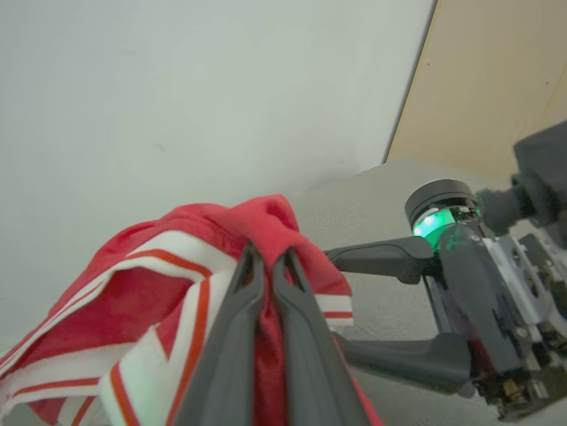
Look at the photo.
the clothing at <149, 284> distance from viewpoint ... 0.119 m.
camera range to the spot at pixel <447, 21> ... 1.070 m.
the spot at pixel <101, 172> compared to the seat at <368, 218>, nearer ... The spot at pixel <101, 172>.
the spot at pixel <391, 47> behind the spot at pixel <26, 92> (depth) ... 0.817 m.
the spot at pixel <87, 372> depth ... 0.113 m.
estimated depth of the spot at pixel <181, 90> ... 0.607 m.
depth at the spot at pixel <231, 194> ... 0.844 m.
